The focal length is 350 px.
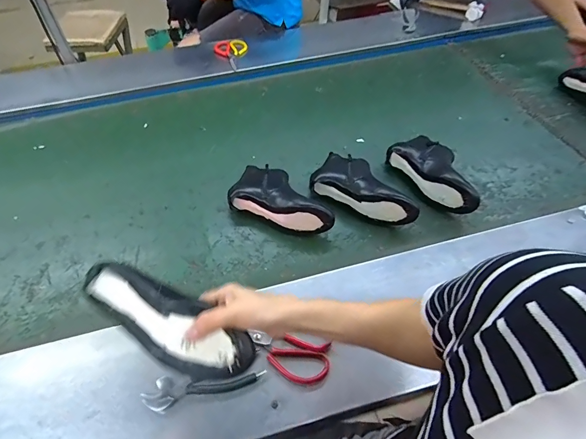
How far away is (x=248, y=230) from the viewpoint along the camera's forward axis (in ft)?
2.530

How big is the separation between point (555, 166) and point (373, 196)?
50.2 cm

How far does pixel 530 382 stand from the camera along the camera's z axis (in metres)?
0.193

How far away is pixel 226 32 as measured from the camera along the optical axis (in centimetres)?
126.0

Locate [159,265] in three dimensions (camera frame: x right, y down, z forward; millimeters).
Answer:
(-279, 96, 704)

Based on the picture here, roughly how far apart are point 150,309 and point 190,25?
130.8 centimetres

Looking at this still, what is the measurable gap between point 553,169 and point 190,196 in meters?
0.881

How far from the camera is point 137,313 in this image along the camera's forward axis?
398 millimetres

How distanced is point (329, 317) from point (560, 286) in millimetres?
251

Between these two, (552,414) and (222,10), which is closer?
(552,414)

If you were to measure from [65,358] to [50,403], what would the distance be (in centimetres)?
6.8

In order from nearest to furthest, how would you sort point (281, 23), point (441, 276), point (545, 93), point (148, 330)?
point (148, 330) → point (441, 276) → point (545, 93) → point (281, 23)

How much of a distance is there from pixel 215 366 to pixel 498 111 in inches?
41.49

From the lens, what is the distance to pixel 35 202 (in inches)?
30.82

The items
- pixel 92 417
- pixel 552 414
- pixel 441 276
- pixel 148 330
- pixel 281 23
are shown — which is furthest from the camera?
pixel 281 23

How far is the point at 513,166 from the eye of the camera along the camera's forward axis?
0.912 m

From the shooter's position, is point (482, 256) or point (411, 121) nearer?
point (482, 256)

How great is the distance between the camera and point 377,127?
39.45 inches

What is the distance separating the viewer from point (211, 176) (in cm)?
86.6

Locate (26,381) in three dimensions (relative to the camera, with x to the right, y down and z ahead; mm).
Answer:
(-439, 267, 533)

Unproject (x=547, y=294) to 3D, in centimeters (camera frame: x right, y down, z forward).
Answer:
(13.0, 3.8, 19.4)

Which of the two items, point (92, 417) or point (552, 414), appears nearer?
point (552, 414)

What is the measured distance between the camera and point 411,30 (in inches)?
49.55
